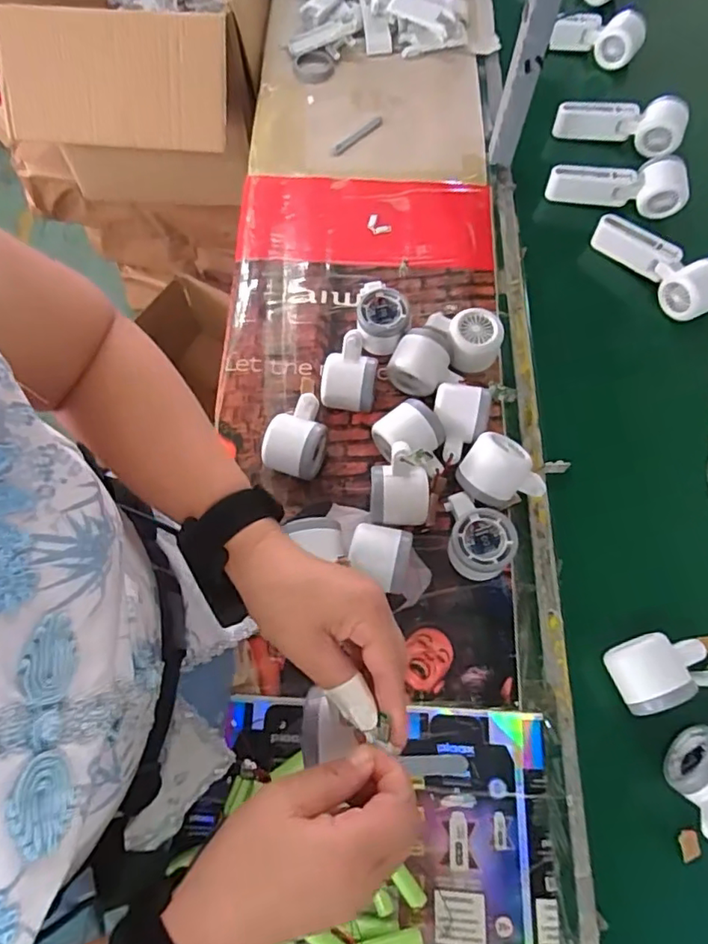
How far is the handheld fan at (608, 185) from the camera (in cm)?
74.3
